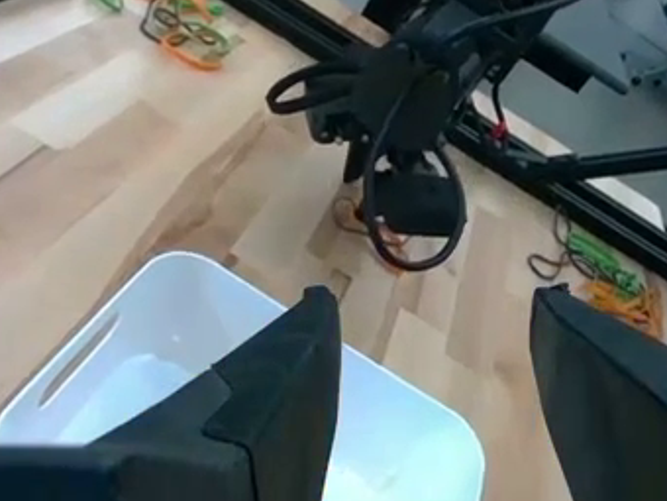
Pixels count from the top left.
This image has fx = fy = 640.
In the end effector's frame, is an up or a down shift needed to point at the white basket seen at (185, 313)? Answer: Move the gripper down.
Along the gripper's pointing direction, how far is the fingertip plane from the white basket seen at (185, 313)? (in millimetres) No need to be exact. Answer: 201 millimeters forward.
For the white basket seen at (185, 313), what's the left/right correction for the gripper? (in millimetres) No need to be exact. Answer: Just about 115 millimeters to the left.
